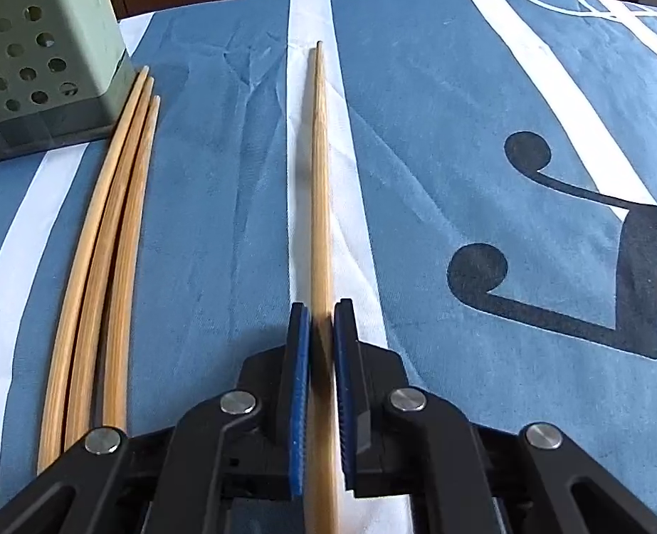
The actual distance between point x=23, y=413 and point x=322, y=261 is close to 12.0 cm.
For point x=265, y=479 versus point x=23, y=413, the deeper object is point x=23, y=413.
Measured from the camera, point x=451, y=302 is 13.9 cm away.
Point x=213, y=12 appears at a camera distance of 26.4 cm.
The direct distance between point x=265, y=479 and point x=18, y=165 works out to 21.7 cm.
